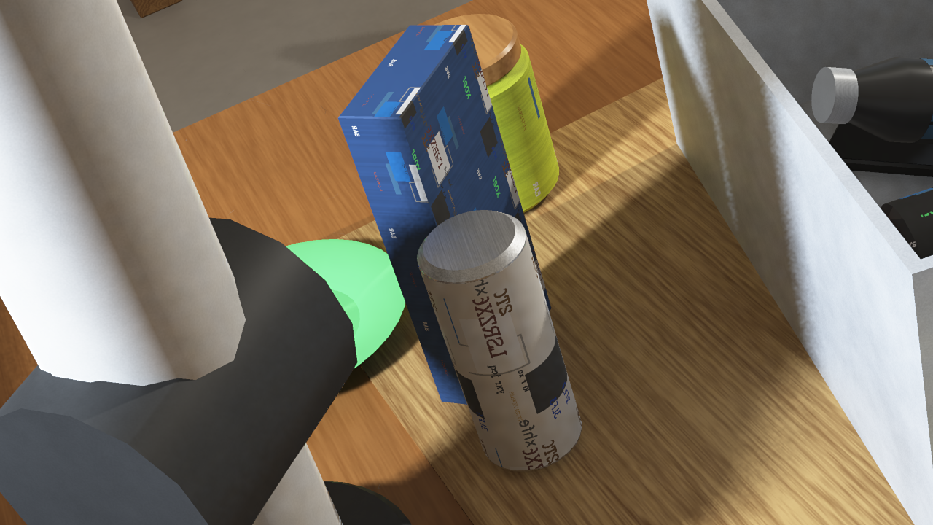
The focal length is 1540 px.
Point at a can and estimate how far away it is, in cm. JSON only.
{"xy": [501, 338], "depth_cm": 72.8}
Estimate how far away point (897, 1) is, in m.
0.947
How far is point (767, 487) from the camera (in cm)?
73.7
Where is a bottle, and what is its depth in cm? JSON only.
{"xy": [879, 98], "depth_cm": 82.0}
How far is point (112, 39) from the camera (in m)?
0.536
